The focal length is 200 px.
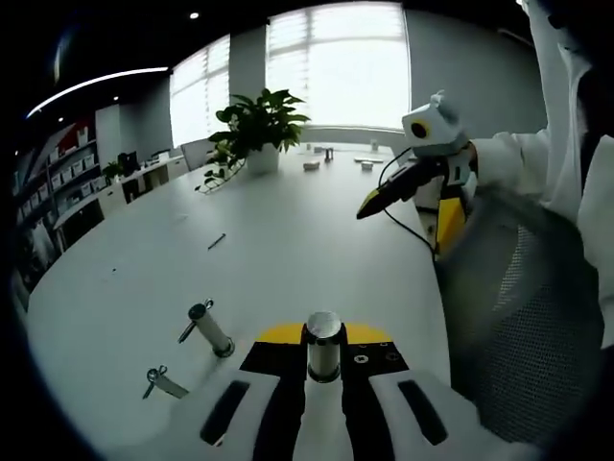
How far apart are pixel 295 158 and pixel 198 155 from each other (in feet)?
3.058

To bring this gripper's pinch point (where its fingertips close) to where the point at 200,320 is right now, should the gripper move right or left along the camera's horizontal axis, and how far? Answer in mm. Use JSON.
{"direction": "left", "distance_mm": 103}

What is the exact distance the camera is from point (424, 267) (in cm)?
28.0

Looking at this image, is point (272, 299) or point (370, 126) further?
point (370, 126)

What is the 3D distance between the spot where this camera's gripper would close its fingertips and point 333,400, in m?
0.088

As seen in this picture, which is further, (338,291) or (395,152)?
(395,152)

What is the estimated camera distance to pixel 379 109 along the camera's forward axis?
1885 millimetres

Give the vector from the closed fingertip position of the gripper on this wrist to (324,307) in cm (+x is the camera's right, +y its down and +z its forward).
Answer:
(0.2, 2.8, 11.2)

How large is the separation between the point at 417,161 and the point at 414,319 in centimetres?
20.4

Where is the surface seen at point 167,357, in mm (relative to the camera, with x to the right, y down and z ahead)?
(-172, 139, 146)

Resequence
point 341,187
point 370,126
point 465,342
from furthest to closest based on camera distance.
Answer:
1. point 370,126
2. point 341,187
3. point 465,342

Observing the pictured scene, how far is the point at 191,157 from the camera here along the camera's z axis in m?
1.284

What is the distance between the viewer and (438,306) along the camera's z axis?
0.214m

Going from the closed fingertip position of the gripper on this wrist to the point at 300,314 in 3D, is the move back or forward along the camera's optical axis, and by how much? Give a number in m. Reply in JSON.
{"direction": "forward", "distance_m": 0.104}

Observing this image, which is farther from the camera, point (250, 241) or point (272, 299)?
point (250, 241)

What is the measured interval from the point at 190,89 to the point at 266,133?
345.5 cm

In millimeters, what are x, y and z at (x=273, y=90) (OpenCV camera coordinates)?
(-585, -1812, 2055)

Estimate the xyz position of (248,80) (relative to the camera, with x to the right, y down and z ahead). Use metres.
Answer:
(-0.952, -2.056, 2.013)

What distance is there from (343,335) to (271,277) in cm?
19.3

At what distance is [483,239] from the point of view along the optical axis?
0.207 metres

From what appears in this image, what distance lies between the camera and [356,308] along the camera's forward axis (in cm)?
22.5

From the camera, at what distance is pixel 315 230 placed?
0.381 m

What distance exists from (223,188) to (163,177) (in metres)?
2.870

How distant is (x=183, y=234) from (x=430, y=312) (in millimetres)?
478

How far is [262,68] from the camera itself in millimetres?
1891

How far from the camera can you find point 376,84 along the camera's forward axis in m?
1.730

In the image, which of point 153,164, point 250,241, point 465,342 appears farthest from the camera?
point 153,164
